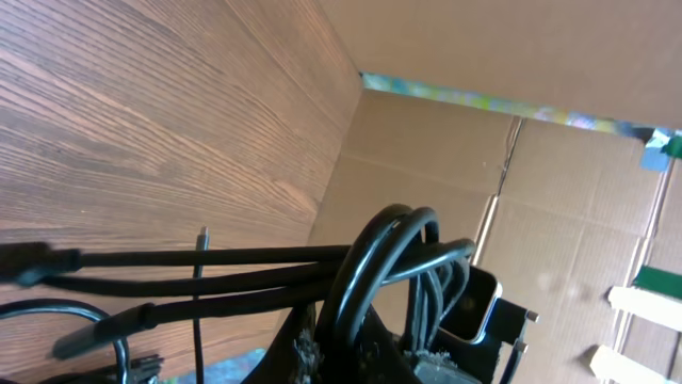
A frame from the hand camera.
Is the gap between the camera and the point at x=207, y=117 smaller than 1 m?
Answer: Yep.
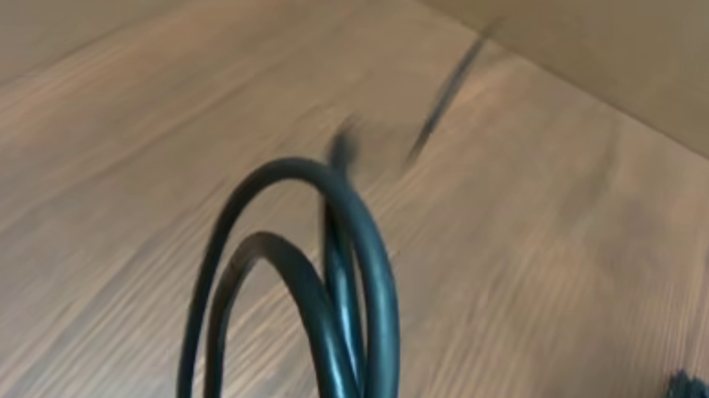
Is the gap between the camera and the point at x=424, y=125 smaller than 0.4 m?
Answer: Nope.
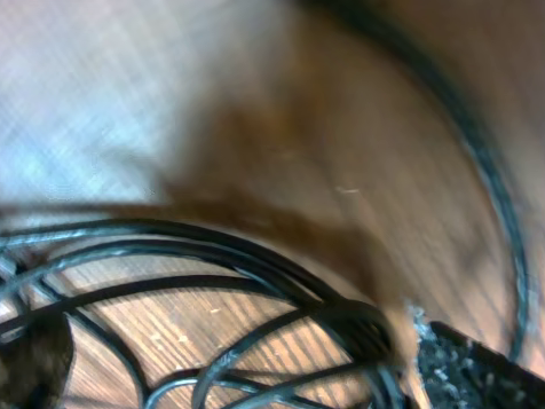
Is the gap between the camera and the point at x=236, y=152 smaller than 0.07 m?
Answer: Nope.
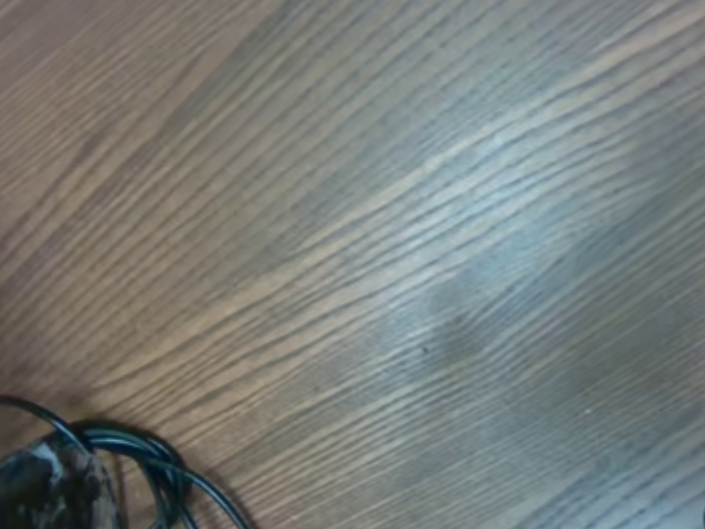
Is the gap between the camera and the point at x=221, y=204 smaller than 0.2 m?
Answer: Nope.
